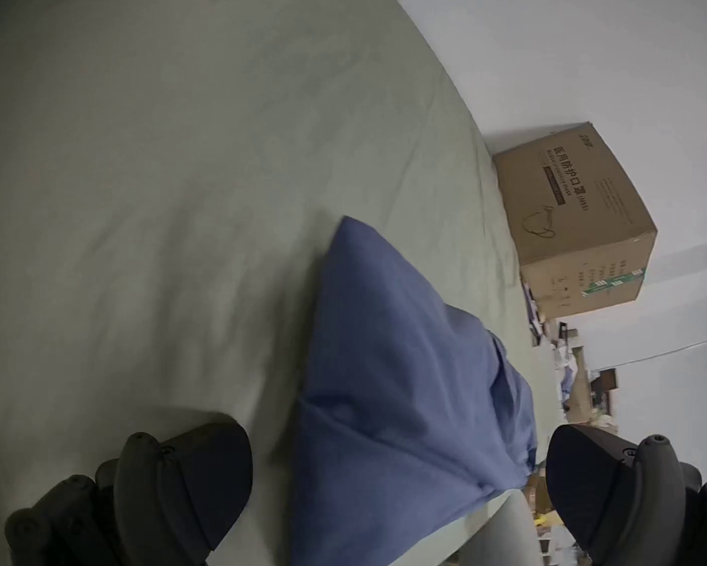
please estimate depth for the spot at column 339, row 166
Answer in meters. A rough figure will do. 0.16
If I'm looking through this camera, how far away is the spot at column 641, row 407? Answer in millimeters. 1738
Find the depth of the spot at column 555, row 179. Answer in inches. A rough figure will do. 33
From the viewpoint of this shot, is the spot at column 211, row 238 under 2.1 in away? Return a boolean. false
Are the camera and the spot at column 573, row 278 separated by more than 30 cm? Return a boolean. true
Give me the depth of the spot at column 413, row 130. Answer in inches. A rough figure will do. 11
